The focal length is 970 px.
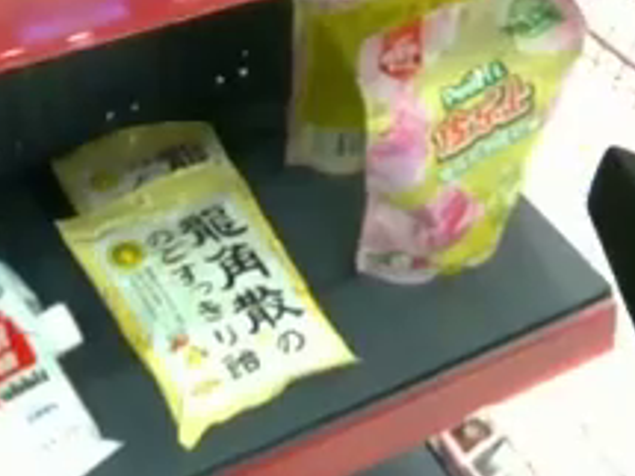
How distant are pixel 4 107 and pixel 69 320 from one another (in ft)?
0.561

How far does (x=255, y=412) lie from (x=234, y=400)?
0.060 ft

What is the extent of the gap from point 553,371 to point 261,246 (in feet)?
0.749

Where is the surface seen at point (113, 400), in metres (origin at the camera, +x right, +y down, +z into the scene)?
(-0.134, 0.106, 0.617)

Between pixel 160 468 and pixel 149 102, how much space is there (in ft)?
0.986

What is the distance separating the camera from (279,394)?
63.8 centimetres

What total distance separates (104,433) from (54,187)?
0.703ft

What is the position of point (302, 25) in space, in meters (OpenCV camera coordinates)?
(-0.014, -0.145, 0.674)

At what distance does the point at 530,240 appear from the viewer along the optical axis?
0.767 metres

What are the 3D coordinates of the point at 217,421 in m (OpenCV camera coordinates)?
(-0.067, 0.117, 0.618)

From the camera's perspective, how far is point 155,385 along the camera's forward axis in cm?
62.9

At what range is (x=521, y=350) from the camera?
0.707 meters

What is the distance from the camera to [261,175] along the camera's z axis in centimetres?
76.7

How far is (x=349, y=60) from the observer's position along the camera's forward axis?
0.698 metres

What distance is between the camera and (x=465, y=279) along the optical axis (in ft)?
2.407

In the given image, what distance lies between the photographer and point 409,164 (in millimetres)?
639

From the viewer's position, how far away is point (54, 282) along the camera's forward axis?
0.670 m

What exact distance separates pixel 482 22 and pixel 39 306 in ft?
1.142
